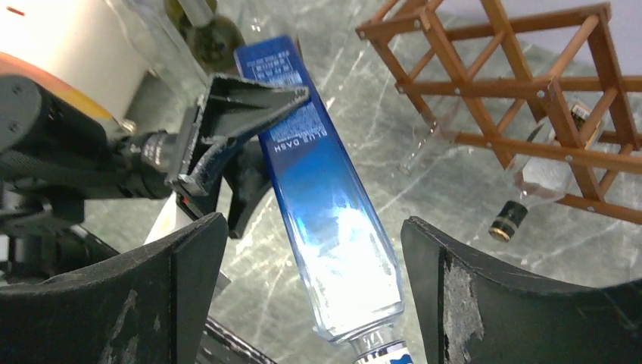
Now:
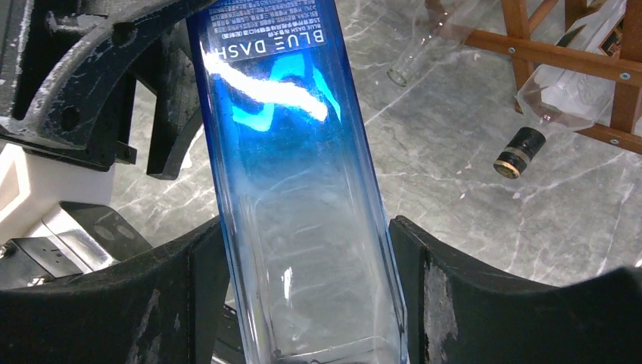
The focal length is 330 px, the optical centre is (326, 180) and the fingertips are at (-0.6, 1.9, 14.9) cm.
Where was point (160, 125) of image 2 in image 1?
[235, 201]
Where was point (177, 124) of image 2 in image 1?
[245, 200]
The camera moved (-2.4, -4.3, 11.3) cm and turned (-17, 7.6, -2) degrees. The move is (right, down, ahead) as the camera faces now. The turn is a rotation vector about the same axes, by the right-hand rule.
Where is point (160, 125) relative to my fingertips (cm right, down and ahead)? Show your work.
Same point in image 1: (235, 201)
Lens distortion: small
With the camera's turn undone = (235, 201) rotated by (17, -7.6, 2) degrees = (183, 96)
Disparity in y = 96 - 125 = -29 px
Pixels from centre = 96 - 180 = -84 px
Depth = (focal length · move down - pixels from centre · move ahead) / disparity = (330 · (-4.3) - (-84) · 11.3) / (-29) = (-1419 - (-949.2)) / (-29) = -469.8 / (-29) = 16.2 cm
Right of the camera = (x - centre x) · depth / focal length = (160 - 326) · 16.2 / 330 = -8.1 cm
Down from the camera = (y - centre y) · depth / focal length = (125 - 180) · 16.2 / 330 = -2.7 cm
Offset = (right, down, depth) - fingertips = (-8.1, -2.7, 16.2) - (-0.6, 1.9, 14.9) = (-7.5, -4.6, 1.3) cm
If I closed now, would that point be between the fingertips? no
